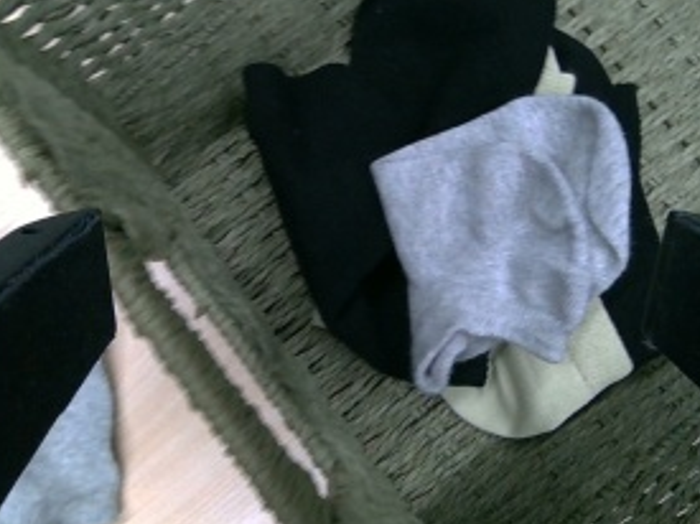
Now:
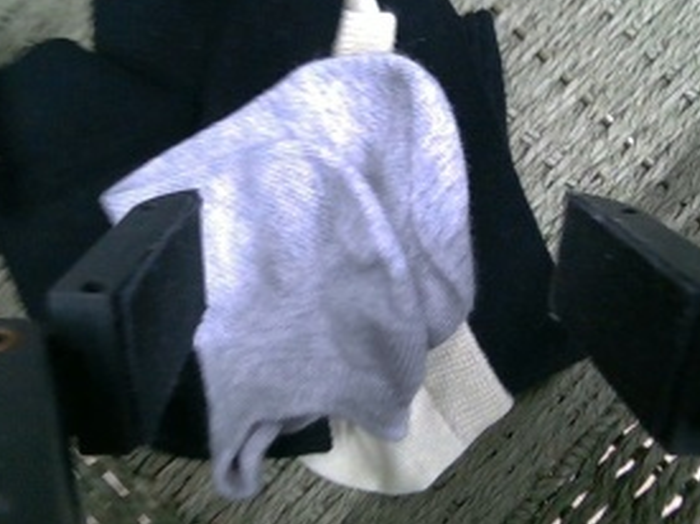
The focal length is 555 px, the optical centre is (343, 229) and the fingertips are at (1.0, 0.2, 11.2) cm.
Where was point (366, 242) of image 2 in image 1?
[559, 212]
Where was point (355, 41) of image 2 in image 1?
[545, 89]
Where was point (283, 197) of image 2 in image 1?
[499, 179]
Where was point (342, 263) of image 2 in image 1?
[528, 232]
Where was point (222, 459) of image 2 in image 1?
[425, 358]
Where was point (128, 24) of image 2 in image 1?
[379, 61]
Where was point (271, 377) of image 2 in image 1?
[467, 305]
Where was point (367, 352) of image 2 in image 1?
[541, 295]
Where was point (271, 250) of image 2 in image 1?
[483, 215]
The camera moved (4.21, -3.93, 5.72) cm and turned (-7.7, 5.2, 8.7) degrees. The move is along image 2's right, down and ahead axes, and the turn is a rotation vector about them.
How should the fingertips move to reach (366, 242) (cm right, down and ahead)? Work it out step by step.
Same point in image 1: (559, 212)
Lens distortion: small
With the camera's turn undone = (559, 212) rotated by (7.7, -5.2, -8.7) degrees = (495, 110)
Parallax in y = 110 − 242 = -132 px
Pixels from centre = 110 − 229 = -119 px
Depth = (focal length × move down − pixels from centre × move ahead) ÷ parallax = (555 × (-3.93) − (-119) × 5.72) ÷ (-132) = (-2181.15 − (-680.68)) ÷ (-132) = -1500.47 ÷ (-132) = 11.4 cm
Right of the camera = (x − centre x) × depth ÷ focal length = (366 − 343) × 11.4 ÷ 555 = 0.5 cm
Down from the camera = (y − centre y) × depth ÷ focal length = (242 − 229) × 11.4 ÷ 555 = 0.3 cm
Offset = (right, down, depth) − fingertips = (0.5, 0.3, 11.4) − (1.0, 0.2, 11.2) = (-0.5, 0.1, 0.2) cm
Would closing now pinch that exact spot? yes
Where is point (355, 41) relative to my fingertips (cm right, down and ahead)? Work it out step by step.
Same point in image 1: (545, 89)
Lens distortion: small
With the camera's turn undone = (545, 89) rotated by (7.7, -5.2, -8.7) degrees = (468, -15)
Parallax in x = 468 − 355 = 113 px
Pixels from centre = 468 − 343 = 125 px
Depth = (focal length × move right − pixels from centre × move ahead) ÷ parallax = (555 × 4.21 − 125 × 5.72) ÷ 113 = (2336.55 − 715) ÷ 113 = 1621.55 ÷ 113 = 14.3 cm
Right of the camera = (x − centre x) × depth ÷ focal length = (355 − 343) × 14.3 ÷ 555 = 0.3 cm
Down from the camera = (y − centre y) × depth ÷ focal length = (41 − 229) × 14.3 ÷ 555 = -4.8 cm
Offset = (right, down, depth) − fingertips = (0.3, -4.8, 14.3) − (1.0, 0.2, 11.2) = (-0.7, -5.0, 3.1) cm
Would closing now pinch that exact spot? no
